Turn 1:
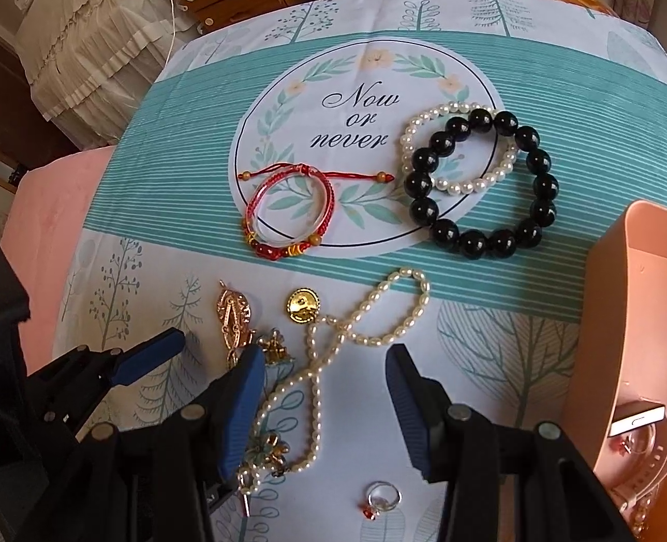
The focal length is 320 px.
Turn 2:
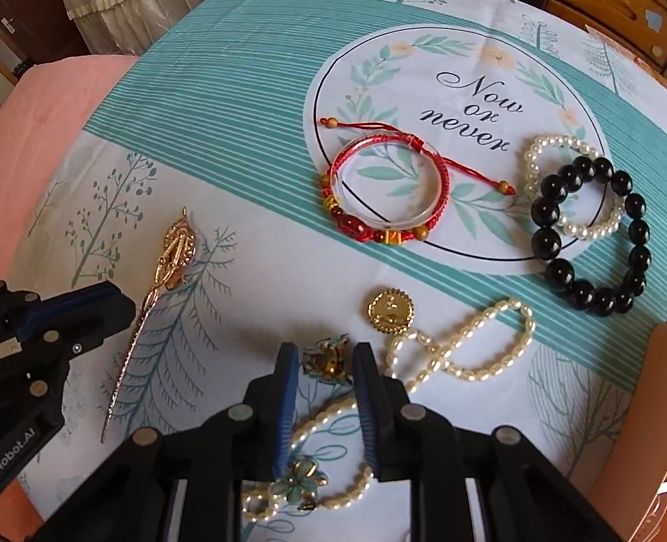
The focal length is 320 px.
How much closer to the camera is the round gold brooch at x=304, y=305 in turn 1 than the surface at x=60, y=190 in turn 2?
2.8 centimetres
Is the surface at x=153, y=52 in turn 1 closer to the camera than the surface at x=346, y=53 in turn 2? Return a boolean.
false
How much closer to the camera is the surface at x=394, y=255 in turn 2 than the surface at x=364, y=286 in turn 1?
2.5 centimetres
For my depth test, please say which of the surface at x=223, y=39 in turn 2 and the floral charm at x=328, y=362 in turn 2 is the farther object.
the surface at x=223, y=39 in turn 2
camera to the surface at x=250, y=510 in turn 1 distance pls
14.7 centimetres
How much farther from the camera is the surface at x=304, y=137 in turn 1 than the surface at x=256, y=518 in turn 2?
9.8 centimetres
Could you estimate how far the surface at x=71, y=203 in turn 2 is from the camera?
18.9 centimetres
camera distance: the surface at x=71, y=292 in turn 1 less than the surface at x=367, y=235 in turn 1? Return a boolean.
false
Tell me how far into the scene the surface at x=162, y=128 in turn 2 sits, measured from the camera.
19.1 centimetres
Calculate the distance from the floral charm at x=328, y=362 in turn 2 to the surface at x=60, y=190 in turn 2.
27.6 centimetres
